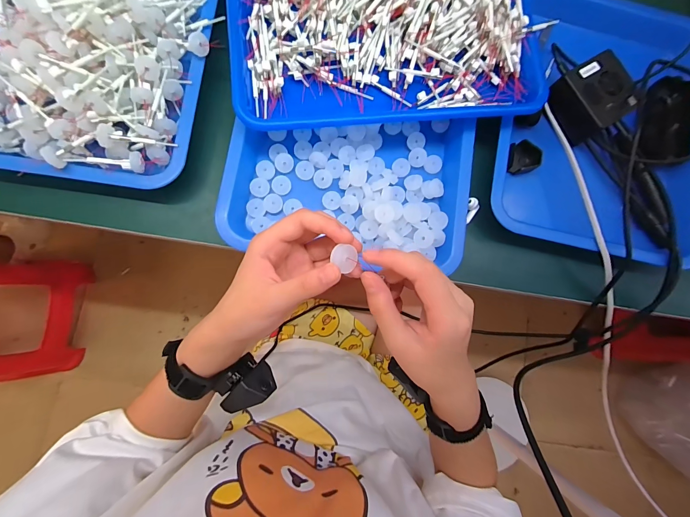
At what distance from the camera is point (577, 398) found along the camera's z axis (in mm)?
1168

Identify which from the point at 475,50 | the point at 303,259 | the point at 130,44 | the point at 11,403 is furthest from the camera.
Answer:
the point at 11,403

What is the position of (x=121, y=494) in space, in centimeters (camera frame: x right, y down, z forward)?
(-17.6, 18.6, 24.6)

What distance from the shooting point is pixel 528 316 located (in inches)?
45.81

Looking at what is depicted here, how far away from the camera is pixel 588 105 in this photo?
1.154 ft

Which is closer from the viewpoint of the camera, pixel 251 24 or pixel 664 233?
pixel 251 24

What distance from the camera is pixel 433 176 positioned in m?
0.37

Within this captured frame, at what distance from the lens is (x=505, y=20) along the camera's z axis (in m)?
0.34

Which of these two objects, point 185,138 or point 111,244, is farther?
point 111,244

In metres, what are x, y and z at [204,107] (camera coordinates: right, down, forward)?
(-0.156, -0.168, 0.347)

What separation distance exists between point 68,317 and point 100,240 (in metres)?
0.26

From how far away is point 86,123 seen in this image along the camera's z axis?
30.5 centimetres

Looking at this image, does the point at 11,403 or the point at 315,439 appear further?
the point at 11,403

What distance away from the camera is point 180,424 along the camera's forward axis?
322 mm

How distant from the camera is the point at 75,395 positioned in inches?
40.09

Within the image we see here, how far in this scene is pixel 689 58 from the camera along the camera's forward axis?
396 millimetres

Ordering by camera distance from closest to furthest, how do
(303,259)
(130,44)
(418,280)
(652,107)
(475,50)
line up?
(418,280) → (303,259) → (130,44) → (475,50) → (652,107)

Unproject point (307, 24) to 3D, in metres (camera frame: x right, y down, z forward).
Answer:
(-0.040, -0.246, 0.328)

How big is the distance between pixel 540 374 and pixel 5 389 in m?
1.87

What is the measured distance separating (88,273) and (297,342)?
0.93 metres

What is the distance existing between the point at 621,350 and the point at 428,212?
49.99 inches

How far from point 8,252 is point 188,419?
0.91 metres

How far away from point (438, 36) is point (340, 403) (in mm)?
481
